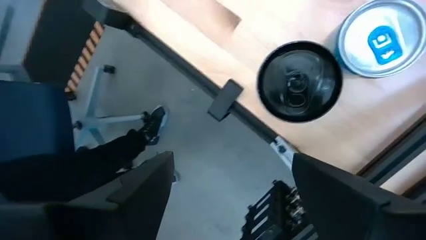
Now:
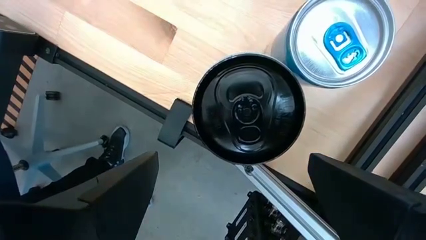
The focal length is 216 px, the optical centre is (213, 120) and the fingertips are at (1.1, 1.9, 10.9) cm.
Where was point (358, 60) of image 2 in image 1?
[395, 57]
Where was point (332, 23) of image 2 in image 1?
[377, 26]
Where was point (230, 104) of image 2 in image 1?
[286, 76]
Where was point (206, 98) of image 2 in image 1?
[269, 69]
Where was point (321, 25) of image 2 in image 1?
[368, 26]
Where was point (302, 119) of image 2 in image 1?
[337, 97]
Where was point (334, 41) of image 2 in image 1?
[377, 40]
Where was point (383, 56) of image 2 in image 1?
[416, 56]
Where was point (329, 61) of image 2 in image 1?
[369, 56]
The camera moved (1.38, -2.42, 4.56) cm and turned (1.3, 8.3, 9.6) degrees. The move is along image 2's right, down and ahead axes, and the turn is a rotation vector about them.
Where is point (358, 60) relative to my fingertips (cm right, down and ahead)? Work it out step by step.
In image 1: (395, 57)
Lens distortion: small
Corrected for the turn = (395, 57) rotated by (-1.3, -8.3, -9.6) degrees = (335, 44)
Shift in x = 335 - 358 = -23 px
Pixels from centre = 335 - 213 = 122 px
Depth = (focal length * move right - pixels from centre * move ahead) / shift = (216 * 1.38 - 122 * 4.56) / (-23) = (298.08 - 556.32) / (-23) = -258.24 / (-23) = 11.2 cm
Right of the camera = (x - centre x) * depth / focal length = (358 - 213) * 11.2 / 216 = 7.5 cm
Down from the camera = (y - centre y) * depth / focal length = (60 - 120) * 11.2 / 216 = -3.1 cm
Offset = (right, down, depth) - fingertips = (7.5, -3.1, 11.2) - (1.1, 1.9, 10.9) = (6.4, -5.0, 0.3) cm
Is that point where the fingertips would close? no
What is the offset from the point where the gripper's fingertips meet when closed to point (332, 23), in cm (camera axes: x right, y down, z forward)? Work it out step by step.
In image 1: (377, 26)
Lens distortion: small
Corrected for the turn = (377, 26) rotated by (-1.3, -8.3, -9.6) degrees = (316, 18)
Shift in x = 316 - 332 = -16 px
Pixels from centre = 316 - 213 = 103 px
Depth = (focal length * move right - pixels from centre * move ahead) / shift = (216 * 1.38 - 103 * 4.56) / (-16) = (298.08 - 469.68) / (-16) = -171.6 / (-16) = 10.7 cm
Right of the camera = (x - centre x) * depth / focal length = (332 - 213) * 10.7 / 216 = 5.9 cm
Down from the camera = (y - centre y) * depth / focal length = (23 - 120) * 10.7 / 216 = -4.8 cm
Offset = (right, down, depth) - fingertips = (5.9, -4.8, 10.7) - (1.1, 1.9, 10.9) = (4.8, -6.7, -0.2) cm
Is that point where the fingertips would close? no
